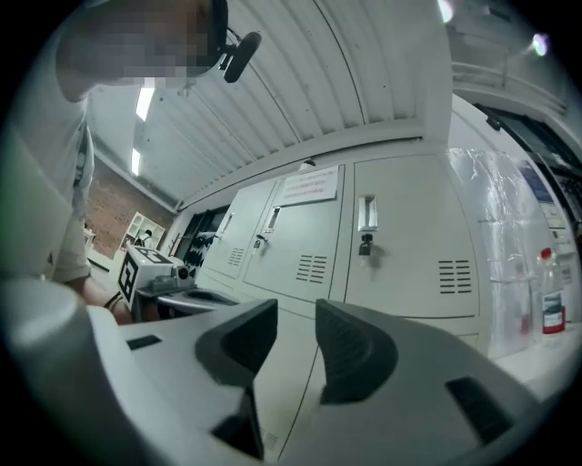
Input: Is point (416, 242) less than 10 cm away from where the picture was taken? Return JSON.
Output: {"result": false}
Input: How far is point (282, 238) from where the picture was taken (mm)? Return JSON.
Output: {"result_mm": 391}
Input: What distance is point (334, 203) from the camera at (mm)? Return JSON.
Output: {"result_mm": 361}
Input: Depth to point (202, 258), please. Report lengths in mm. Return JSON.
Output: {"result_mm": 2145}
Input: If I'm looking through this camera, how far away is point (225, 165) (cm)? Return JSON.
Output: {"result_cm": 197.0}
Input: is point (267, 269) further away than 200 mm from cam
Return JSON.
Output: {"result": true}
